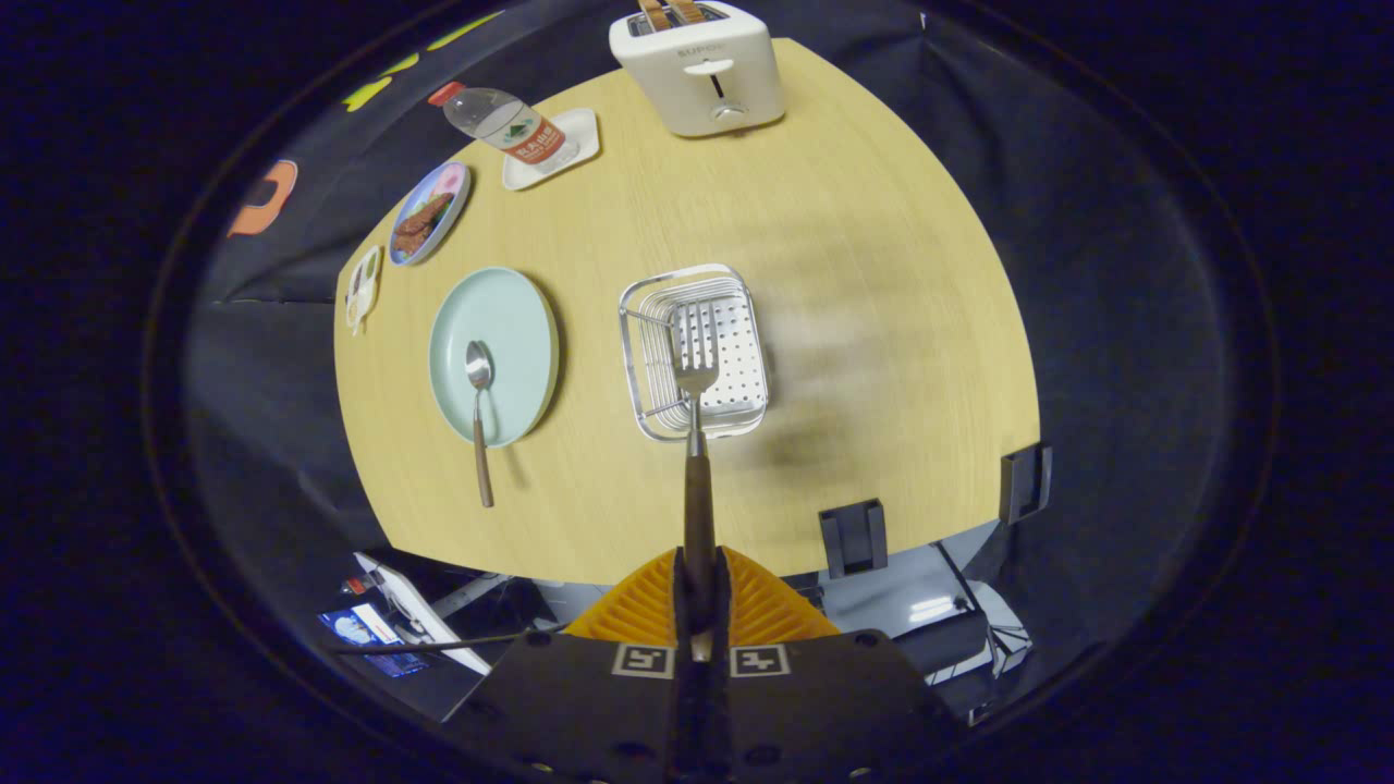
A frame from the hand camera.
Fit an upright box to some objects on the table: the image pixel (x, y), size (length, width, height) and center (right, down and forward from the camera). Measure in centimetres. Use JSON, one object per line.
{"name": "light green plate", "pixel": [499, 307], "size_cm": [21.5, 19.7, 2.0], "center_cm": [-22.6, -4.7, 32.5]}

